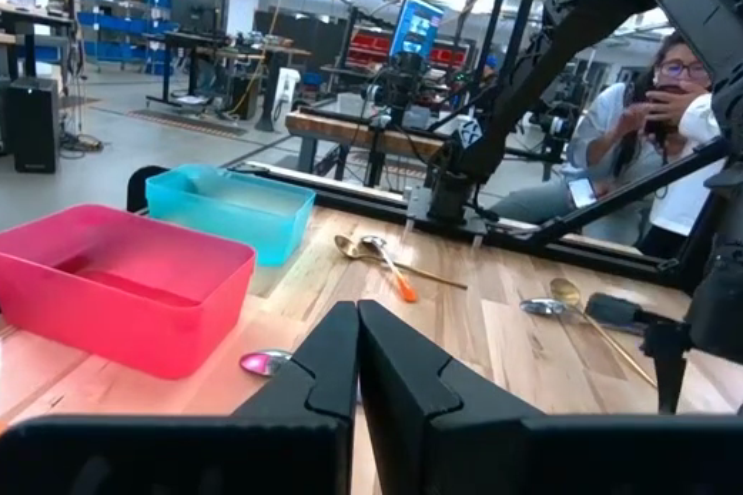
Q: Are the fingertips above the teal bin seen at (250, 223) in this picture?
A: No.
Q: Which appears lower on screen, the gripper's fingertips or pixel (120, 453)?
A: Pixel (120, 453).
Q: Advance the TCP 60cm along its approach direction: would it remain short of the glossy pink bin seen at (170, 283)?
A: No.
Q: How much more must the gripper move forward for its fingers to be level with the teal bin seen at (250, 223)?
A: ~40.3cm.
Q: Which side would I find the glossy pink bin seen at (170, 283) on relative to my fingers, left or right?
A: Left.
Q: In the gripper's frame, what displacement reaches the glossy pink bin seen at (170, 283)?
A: Left: 15.3cm; down: 13.2cm; forward: 30.7cm.
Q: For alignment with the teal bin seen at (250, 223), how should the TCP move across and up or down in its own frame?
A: Left: 8.8cm; down: 10.2cm.
